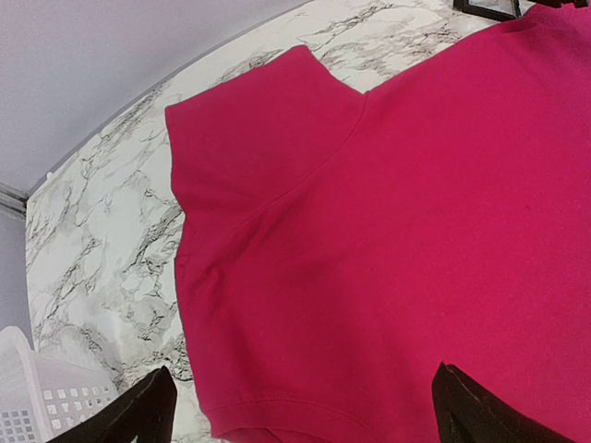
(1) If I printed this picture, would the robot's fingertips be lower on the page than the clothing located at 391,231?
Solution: yes
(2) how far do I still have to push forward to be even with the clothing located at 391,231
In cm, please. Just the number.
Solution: 12.7
